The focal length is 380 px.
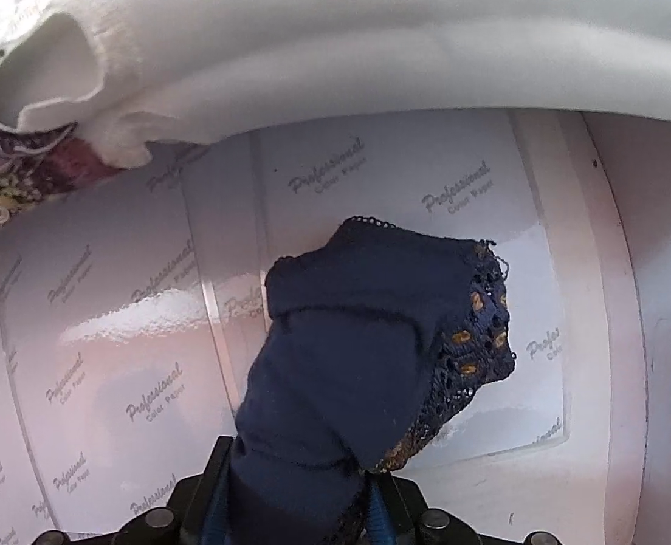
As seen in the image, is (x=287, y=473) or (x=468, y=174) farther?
(x=468, y=174)

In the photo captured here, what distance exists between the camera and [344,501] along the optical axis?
3.40 inches

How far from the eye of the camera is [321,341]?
93 mm

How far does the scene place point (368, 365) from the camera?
0.303 feet

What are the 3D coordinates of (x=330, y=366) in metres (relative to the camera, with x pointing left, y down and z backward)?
(0.001, 0.024, -0.092)

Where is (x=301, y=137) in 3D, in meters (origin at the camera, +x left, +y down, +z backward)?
(0.011, -0.051, -0.132)

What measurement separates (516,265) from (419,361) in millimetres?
56

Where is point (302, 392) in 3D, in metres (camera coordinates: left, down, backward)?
(0.008, 0.030, -0.090)

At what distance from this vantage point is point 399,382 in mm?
92

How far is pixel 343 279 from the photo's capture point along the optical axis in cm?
9.7

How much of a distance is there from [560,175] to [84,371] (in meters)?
0.214

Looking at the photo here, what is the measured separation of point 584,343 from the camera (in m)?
0.115

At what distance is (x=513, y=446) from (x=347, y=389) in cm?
7.2

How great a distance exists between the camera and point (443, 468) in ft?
0.373

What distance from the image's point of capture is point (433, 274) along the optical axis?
0.327ft

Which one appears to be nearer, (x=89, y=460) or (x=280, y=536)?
(x=280, y=536)

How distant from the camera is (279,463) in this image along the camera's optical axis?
0.088m

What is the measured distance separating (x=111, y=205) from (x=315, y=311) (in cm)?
10.9

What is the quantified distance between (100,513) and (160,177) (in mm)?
160

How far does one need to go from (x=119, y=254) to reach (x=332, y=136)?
9.7cm

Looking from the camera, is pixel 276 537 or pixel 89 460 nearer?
pixel 276 537
